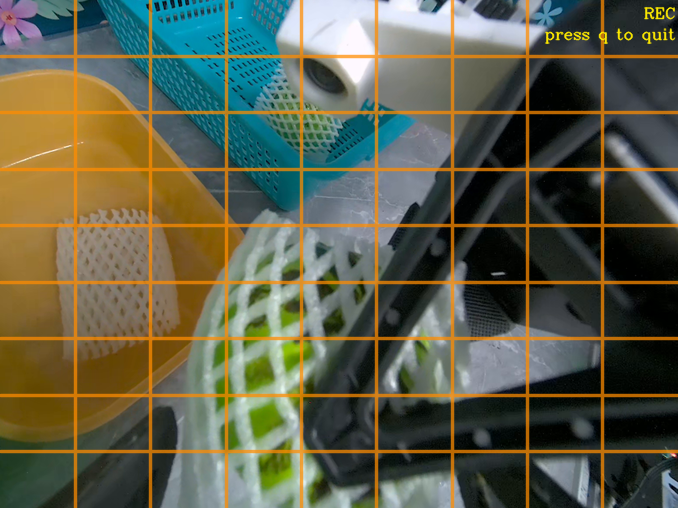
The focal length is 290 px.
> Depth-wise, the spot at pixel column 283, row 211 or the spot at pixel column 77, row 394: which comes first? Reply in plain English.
The spot at pixel column 77, row 394, by the look of it.
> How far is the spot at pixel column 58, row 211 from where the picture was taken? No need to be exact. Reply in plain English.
Maybe 23 centimetres.
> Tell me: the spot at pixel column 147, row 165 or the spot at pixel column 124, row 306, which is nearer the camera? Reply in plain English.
I'd say the spot at pixel column 124, row 306.
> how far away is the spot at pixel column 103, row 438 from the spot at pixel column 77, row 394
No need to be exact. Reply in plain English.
approx 3 centimetres
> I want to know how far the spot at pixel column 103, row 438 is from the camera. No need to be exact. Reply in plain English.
Roughly 18 centimetres from the viewpoint.
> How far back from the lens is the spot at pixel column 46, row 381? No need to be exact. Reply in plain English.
Its depth is about 18 centimetres.
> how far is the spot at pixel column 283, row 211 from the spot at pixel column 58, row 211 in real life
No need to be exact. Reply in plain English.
Somewhere around 20 centimetres.
